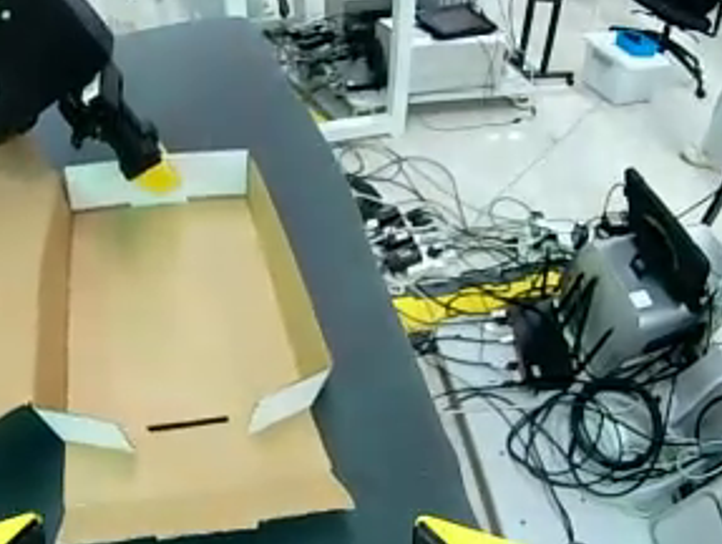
Q1. What's the depth to pixel <532, 1>? In cm, please.
A1. 185.6

Q2. The box seen at <179, 311> and pixel <197, 439>: which is further from the camera?
A2. box seen at <179, 311>

Q3. Depth reading at pixel <74, 21>? In cm, please.
A3. 24.1

Q4. Which is at a greater distance from the camera, pixel <660, 353> or pixel <119, 439>?
A4. pixel <660, 353>

